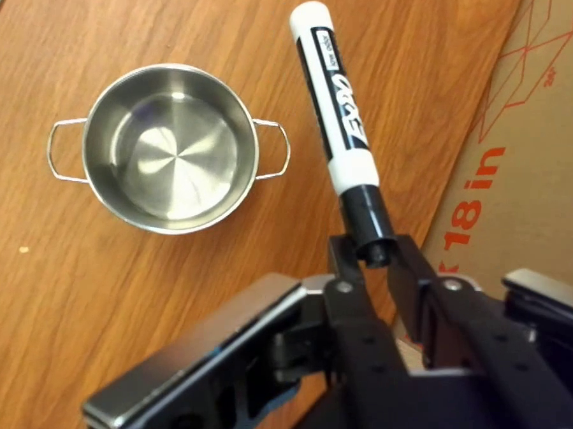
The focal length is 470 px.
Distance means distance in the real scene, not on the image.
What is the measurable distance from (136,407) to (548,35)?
351 millimetres

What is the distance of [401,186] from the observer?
354 millimetres

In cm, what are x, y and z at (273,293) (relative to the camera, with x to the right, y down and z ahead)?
(-0.3, 2.1, 12.1)

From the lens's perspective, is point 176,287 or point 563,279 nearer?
point 563,279

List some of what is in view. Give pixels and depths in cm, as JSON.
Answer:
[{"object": "marker", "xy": [334, 98], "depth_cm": 18.3}]

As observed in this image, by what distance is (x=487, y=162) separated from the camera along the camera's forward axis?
33.4cm

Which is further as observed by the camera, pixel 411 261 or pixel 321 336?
pixel 411 261

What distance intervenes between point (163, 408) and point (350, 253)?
0.085 m

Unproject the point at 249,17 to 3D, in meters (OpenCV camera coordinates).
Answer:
(-0.026, -0.138, 0.329)

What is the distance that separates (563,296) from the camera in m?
0.119

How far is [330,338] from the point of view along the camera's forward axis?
0.118 m

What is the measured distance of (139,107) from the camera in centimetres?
30.0

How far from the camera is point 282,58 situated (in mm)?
334

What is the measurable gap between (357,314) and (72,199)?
0.257 meters

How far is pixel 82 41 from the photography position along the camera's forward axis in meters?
0.310

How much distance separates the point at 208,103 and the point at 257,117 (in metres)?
0.041

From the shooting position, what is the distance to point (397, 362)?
0.301 ft

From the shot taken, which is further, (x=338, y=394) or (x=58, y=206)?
(x=58, y=206)
